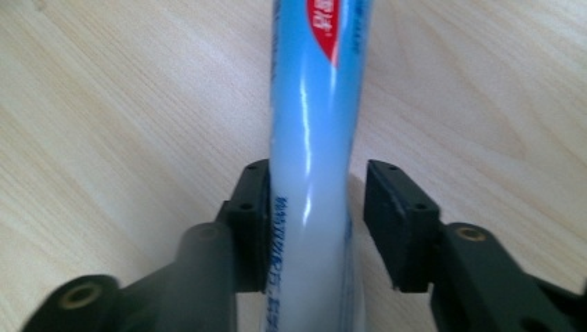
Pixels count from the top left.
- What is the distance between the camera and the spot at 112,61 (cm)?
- 13.4 cm.
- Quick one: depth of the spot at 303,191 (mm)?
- 80 mm.
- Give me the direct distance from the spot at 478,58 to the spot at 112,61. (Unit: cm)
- 16.1 cm.
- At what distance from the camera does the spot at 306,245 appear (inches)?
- 3.1 in.
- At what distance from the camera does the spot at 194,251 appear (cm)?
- 6.3 cm.
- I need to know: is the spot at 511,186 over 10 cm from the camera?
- Yes.
